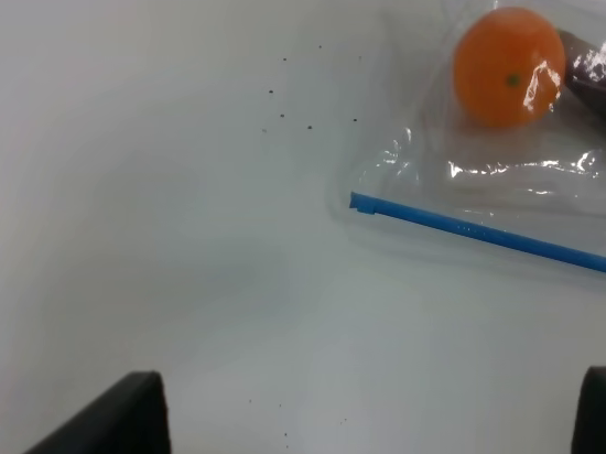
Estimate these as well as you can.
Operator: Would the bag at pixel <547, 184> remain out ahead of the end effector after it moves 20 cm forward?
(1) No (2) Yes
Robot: (2) Yes
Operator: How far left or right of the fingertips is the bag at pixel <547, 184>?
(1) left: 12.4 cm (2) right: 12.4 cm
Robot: (2) right: 12.4 cm
